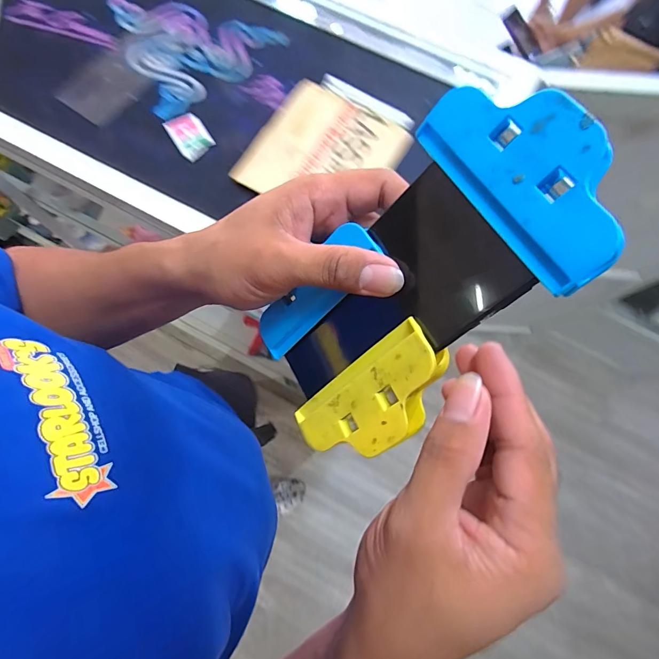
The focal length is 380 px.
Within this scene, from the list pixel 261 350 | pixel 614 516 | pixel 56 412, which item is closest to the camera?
pixel 56 412

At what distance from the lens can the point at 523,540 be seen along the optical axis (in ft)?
0.480

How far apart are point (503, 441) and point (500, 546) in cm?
4.0

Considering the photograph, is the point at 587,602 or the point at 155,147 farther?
the point at 587,602

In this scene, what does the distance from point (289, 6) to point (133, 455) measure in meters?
0.589

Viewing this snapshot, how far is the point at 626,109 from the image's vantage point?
48.9cm

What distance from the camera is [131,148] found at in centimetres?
40.7

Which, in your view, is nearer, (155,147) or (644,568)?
(155,147)

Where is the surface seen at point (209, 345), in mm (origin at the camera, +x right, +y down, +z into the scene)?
(-443, 58, 1388)

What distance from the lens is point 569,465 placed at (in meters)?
1.307

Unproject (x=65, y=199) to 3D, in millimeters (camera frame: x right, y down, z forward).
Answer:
(-612, -302, 877)

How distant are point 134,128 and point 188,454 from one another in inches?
14.36

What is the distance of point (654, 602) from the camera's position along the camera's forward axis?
3.794 ft

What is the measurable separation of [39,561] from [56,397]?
0.072 metres

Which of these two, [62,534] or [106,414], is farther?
[106,414]

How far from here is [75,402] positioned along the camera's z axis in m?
0.192

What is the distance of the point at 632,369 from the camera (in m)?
1.328

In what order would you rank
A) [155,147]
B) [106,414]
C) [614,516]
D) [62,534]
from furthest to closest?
[614,516] > [155,147] > [106,414] > [62,534]

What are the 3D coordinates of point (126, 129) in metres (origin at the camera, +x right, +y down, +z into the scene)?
(-0.223, -0.220, 0.415)

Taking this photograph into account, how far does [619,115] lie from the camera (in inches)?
19.53

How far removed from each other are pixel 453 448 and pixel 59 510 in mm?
169

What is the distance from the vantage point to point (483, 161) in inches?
6.30

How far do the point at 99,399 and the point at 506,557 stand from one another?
210mm
